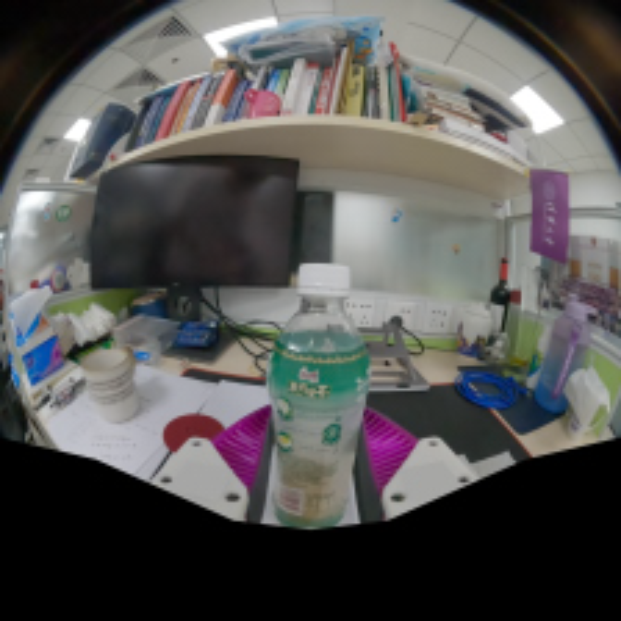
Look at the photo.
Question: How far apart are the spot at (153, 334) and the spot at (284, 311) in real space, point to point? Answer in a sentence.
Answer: It comes to 33.8 centimeters.

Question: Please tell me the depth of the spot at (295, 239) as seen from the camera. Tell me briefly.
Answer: Close to 62.9 centimeters.

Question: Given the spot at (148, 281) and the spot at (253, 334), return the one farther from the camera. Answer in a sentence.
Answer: The farther one is the spot at (253, 334).

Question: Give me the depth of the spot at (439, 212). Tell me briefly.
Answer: Approximately 57.9 centimeters.

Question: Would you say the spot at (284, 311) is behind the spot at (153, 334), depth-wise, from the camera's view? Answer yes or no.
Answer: Yes

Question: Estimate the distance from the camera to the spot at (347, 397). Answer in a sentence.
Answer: The depth is 10.0 centimeters.

